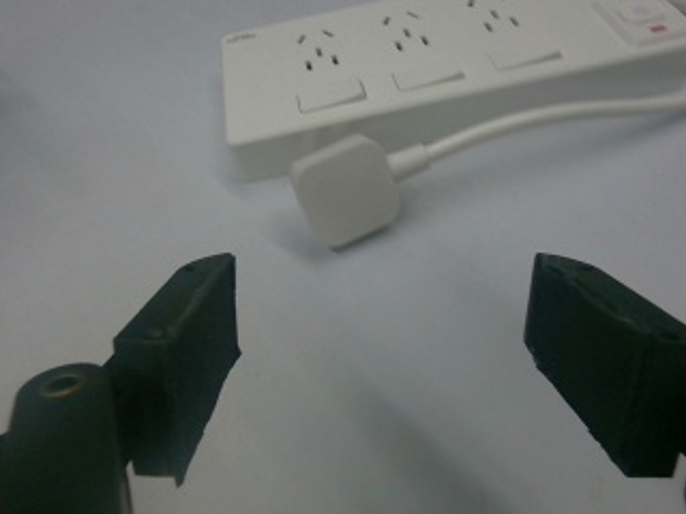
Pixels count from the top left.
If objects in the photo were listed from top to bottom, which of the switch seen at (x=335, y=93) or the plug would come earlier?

the switch

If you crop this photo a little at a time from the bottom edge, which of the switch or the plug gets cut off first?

the plug

